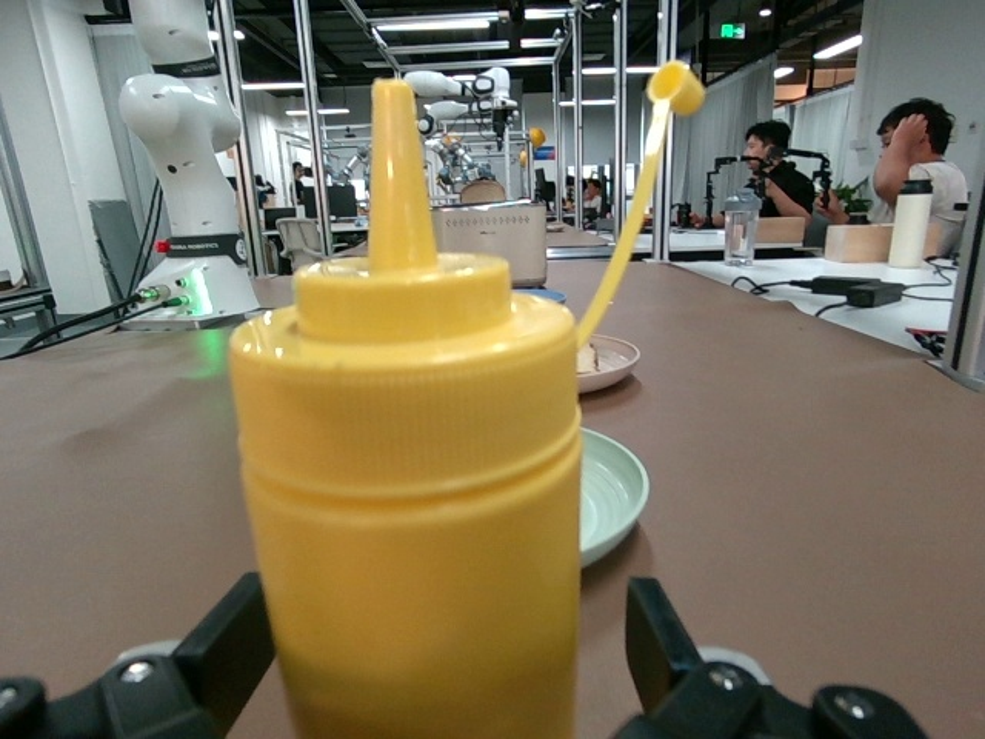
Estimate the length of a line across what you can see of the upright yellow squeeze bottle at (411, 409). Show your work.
Real size: about 5.3 cm
Edge pixels: (236, 409), (579, 409)
Size in pixels = 579 - 236 = 343 px
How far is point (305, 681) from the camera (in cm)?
9.9
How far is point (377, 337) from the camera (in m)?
0.082
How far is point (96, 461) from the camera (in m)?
0.466
